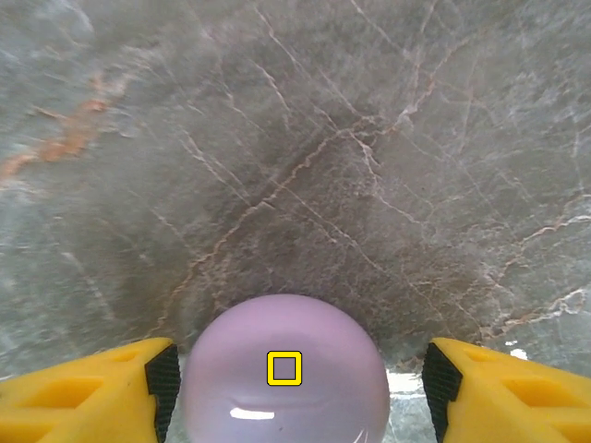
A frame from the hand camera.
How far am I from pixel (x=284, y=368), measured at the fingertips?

0.6 in

